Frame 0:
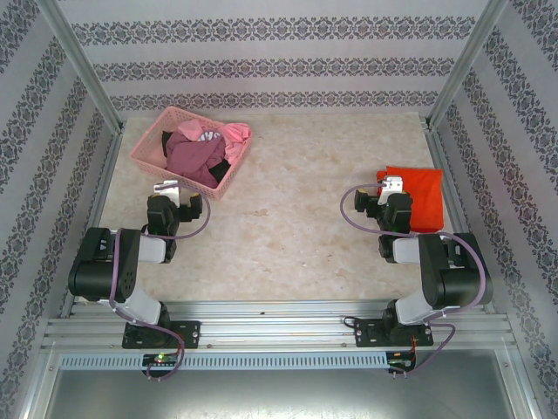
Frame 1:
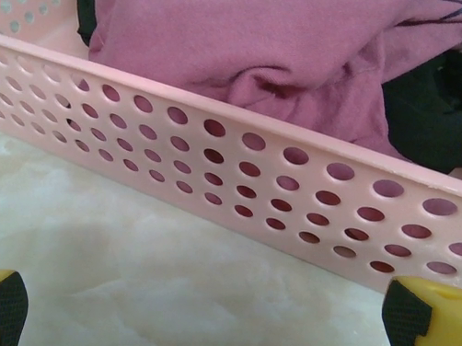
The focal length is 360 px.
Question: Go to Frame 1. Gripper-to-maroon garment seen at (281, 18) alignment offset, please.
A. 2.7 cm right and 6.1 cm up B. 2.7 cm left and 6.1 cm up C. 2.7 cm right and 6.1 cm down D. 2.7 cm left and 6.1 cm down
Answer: A.

